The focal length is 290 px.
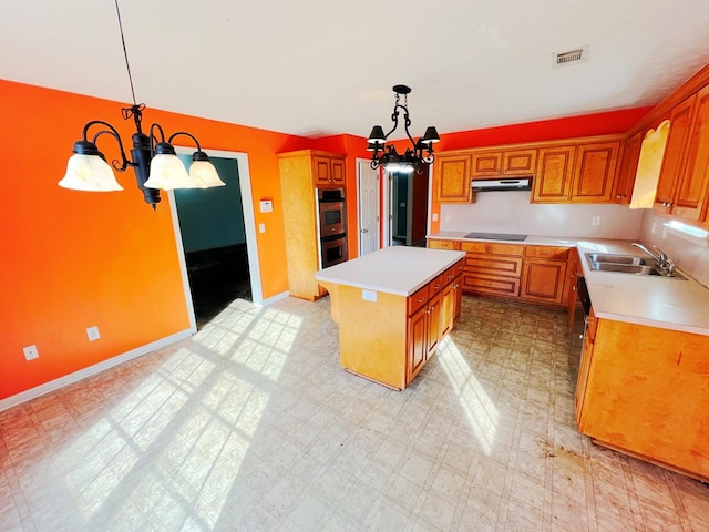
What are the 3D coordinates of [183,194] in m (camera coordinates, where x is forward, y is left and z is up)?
(6.82, 3.97, 1.66)

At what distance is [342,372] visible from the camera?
2.66 m

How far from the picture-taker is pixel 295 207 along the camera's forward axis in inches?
168

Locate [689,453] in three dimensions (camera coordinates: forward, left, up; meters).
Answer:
(1.60, -1.83, -1.02)

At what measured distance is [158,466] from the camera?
71.0 inches

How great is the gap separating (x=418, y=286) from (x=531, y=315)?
2.33 m

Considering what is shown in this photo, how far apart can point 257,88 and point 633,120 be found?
4114 millimetres

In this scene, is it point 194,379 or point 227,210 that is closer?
point 194,379

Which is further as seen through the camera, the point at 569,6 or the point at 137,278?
the point at 137,278

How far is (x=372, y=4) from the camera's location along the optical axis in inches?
55.5

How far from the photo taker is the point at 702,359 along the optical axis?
4.94ft

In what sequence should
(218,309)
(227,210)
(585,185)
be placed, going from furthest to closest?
(227,210)
(218,309)
(585,185)

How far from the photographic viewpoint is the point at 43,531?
1.47m

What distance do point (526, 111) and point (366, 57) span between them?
2391 mm

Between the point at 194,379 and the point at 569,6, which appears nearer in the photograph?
the point at 569,6

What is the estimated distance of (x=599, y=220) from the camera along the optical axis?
373 centimetres

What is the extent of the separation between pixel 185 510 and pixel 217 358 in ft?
5.07

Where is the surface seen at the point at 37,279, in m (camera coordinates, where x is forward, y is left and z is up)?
(2.38, 2.57, -0.11)

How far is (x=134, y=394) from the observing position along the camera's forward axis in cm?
246

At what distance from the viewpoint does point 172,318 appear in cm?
327

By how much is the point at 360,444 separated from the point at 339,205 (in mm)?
3310

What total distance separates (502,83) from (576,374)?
2.54 metres

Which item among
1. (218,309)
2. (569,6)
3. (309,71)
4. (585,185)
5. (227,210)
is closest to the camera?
(569,6)
